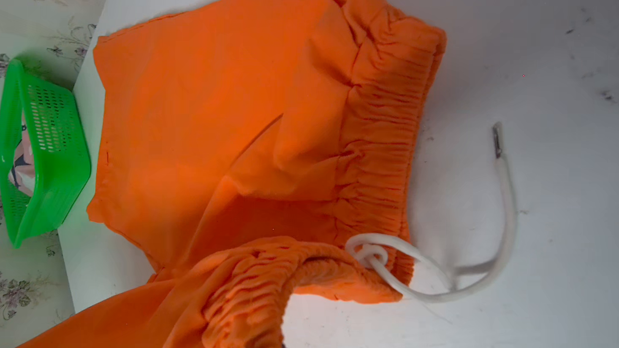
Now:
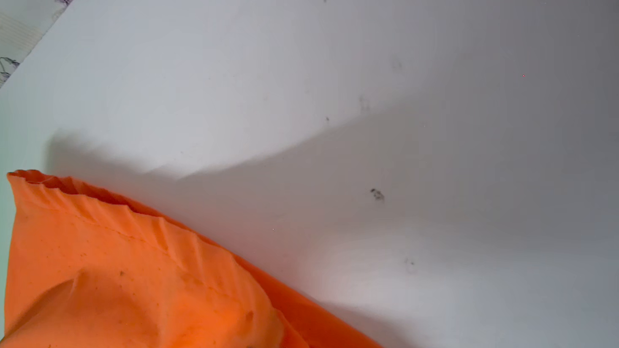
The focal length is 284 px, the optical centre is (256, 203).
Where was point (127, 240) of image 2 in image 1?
[159, 50]
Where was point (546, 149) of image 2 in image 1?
out of view
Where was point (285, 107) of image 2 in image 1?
out of view
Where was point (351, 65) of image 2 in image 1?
out of view
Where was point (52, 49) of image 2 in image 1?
out of view
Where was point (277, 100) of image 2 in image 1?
out of view
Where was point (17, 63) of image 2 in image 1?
[98, 25]
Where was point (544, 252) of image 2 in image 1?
out of view
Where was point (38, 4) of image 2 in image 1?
out of view
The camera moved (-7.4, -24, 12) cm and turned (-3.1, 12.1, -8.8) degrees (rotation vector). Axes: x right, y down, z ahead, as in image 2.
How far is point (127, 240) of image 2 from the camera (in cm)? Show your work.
Same point in image 1: (159, 50)
Lens distortion: small, but non-square pixels can throw off triangulation
Depth by eye ≈ 19.0 cm
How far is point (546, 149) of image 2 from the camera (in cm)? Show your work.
Same point in image 1: out of view, so can't triangulate
Depth by eye ≈ 9.9 cm
